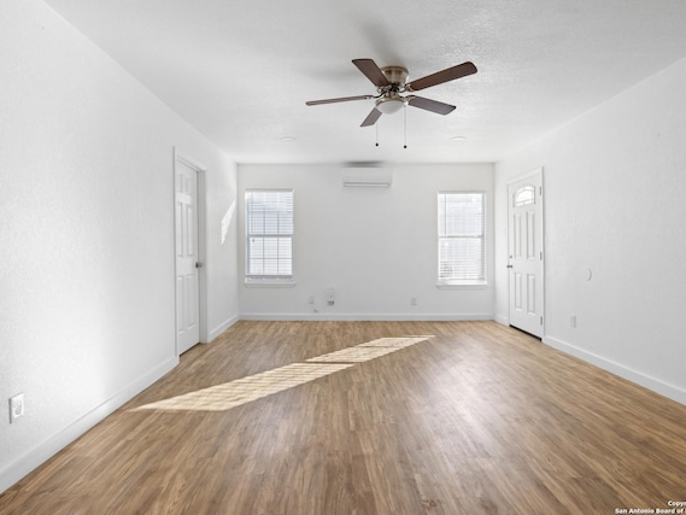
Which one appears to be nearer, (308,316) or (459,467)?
(459,467)

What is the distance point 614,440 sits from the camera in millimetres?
2595

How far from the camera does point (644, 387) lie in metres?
3.60

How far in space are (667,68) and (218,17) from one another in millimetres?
3275

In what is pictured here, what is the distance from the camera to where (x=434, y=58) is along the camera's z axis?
319 cm

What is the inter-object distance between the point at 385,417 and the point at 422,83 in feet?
7.48

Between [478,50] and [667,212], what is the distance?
6.29 feet

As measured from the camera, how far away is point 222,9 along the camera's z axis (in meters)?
2.48

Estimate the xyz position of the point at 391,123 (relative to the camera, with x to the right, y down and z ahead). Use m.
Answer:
(0.52, -1.45, 4.77)

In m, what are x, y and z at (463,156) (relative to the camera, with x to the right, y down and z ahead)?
(1.75, -1.47, 6.44)

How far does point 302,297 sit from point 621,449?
5037 mm

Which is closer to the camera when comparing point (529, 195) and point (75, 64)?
point (75, 64)

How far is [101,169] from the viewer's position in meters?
2.99

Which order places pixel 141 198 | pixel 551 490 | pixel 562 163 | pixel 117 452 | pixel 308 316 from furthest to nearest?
pixel 308 316 > pixel 562 163 > pixel 141 198 > pixel 117 452 > pixel 551 490

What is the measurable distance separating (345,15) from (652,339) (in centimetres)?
335

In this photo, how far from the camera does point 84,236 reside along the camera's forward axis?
2.77 metres

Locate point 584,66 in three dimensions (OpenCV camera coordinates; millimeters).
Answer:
(1803, -1426, 3333)

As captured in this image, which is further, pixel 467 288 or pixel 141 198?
pixel 467 288

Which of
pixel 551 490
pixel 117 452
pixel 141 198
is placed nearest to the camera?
pixel 551 490

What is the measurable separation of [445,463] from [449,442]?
282 mm

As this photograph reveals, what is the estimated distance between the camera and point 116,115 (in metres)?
3.20

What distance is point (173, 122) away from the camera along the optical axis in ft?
14.0

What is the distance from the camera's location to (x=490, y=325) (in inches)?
258
